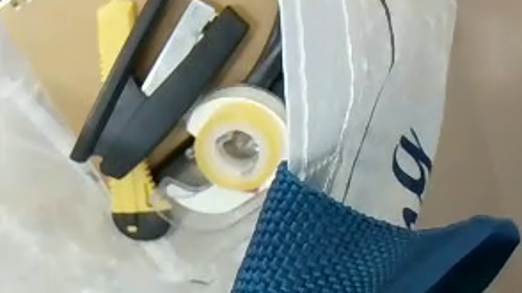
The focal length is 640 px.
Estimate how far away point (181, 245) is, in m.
0.387
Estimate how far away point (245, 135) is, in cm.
34.4
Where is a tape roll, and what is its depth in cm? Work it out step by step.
Pixel: (237, 125)
Opposite edges: (233, 88), (241, 190)
Apparent size = √((241 − 233)² + (190 − 88)²) = 102 px
Physical size ≈ 5.6 cm
Depth = focal length × physical size ÷ apparent size = 640 × 5.6 ÷ 102 = 35.1 cm
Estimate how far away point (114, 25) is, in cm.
33.1
